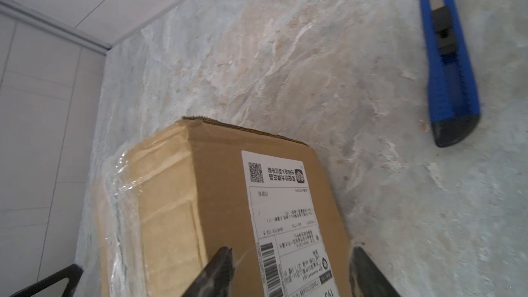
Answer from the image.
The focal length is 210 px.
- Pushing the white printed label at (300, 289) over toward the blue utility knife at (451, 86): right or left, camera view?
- Right.
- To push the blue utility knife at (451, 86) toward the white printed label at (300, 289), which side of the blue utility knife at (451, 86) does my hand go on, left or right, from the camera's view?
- Right.
